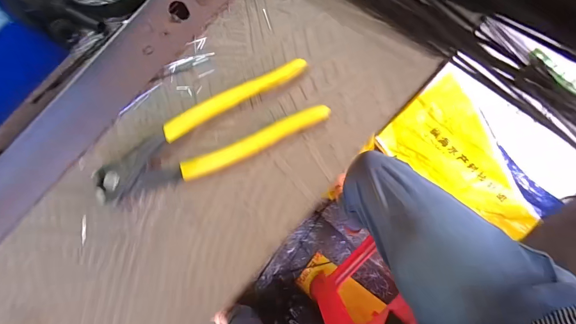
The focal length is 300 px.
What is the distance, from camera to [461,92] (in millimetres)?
939

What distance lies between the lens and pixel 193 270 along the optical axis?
0.208 metres

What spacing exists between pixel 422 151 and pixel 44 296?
95.5 centimetres

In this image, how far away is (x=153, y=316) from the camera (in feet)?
0.677

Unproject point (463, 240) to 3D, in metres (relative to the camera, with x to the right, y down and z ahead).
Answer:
(0.231, 0.104, 0.403)

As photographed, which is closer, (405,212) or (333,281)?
(405,212)

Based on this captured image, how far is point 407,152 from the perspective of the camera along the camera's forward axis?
37.36 inches

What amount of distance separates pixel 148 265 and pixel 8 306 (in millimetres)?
116

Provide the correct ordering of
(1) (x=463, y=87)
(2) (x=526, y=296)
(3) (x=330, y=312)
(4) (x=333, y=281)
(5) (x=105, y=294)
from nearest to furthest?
(5) (x=105, y=294) → (2) (x=526, y=296) → (3) (x=330, y=312) → (4) (x=333, y=281) → (1) (x=463, y=87)

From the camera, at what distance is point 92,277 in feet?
0.719

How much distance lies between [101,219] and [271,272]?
828mm

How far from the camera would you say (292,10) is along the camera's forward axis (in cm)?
21.7

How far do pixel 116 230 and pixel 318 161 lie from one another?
159 mm

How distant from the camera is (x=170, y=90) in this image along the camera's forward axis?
22.4 centimetres

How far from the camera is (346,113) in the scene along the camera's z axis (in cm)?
20.4

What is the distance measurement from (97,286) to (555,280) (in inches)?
19.05

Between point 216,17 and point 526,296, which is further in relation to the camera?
point 526,296

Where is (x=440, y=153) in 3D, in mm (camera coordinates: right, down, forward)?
(472, -27, 949)

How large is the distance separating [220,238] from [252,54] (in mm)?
135

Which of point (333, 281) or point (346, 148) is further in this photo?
point (333, 281)

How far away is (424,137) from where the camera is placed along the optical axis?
947 millimetres

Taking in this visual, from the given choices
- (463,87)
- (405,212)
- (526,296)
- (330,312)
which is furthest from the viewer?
(463,87)

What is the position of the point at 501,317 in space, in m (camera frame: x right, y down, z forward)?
(0.247, 0.180, 0.355)
